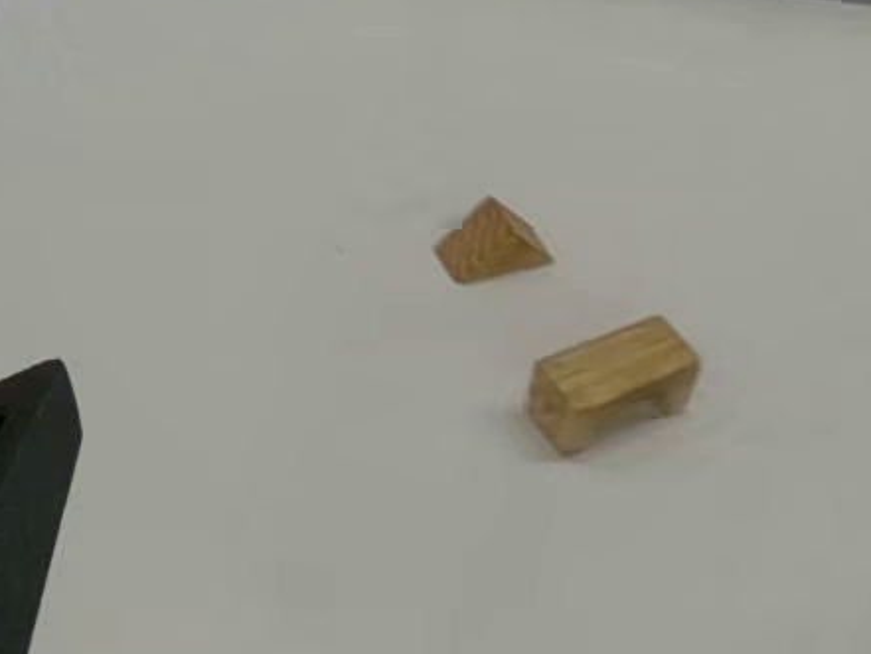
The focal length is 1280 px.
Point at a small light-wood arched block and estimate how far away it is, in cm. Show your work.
Position in the image: (615, 382)
Edge pixels: (530, 418), (694, 350)
Size in pixels = sqrt((694 - 530)**2 + (418 - 350)**2) = 178 px
True size ~ 6.9 cm
Distance from the camera = focal length * true size / size in pixels = 1280 * 6.9 / 178 = 49.6 cm
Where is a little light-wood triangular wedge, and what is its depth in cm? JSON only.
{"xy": [494, 242], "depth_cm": 54.3}
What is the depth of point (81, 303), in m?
0.513
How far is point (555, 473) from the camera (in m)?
0.488
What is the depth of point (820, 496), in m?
0.497
